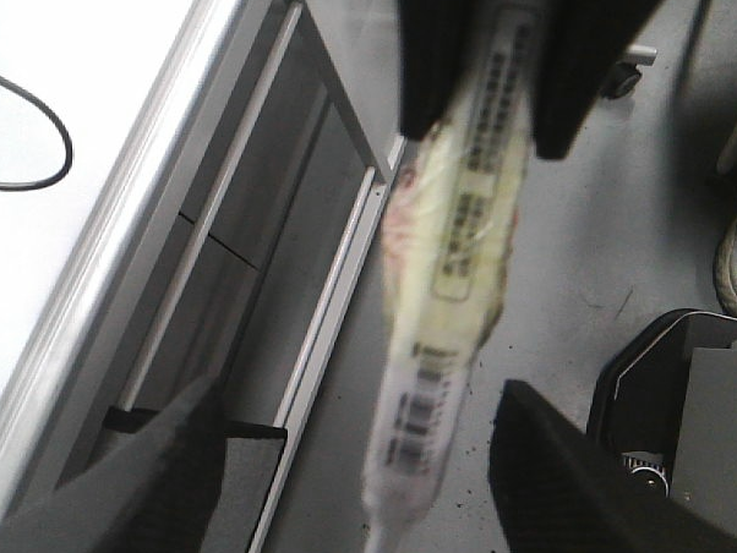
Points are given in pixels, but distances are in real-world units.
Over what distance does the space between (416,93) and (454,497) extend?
0.962m

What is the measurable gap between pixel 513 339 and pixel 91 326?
841mm

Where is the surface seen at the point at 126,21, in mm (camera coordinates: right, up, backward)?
(-104, 109, -255)

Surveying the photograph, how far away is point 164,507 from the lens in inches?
3.24

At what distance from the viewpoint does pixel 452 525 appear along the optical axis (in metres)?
0.954

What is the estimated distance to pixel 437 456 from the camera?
0.337ft

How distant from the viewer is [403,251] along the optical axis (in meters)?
0.099

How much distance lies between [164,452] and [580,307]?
0.992 metres

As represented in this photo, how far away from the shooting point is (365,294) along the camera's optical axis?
42.59 inches

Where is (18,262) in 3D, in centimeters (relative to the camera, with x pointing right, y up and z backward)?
(-13.7, 0.6, -23.7)

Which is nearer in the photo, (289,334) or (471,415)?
(471,415)

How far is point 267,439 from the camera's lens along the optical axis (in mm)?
568

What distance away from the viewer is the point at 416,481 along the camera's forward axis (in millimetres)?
103

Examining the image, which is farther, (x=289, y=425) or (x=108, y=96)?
(x=289, y=425)

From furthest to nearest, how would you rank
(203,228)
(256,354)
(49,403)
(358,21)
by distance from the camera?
(256,354), (358,21), (203,228), (49,403)

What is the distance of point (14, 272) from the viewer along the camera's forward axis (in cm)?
23.6

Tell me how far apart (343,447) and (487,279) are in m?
0.963

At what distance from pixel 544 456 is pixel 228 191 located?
37.2 cm

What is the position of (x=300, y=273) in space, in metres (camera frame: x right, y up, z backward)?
(-0.125, 0.006, -1.106)

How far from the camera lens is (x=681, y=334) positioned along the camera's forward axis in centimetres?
83.3

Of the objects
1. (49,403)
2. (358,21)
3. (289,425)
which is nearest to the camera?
(49,403)

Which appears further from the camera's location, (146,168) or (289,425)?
(289,425)

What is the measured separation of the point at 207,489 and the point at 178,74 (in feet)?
0.716
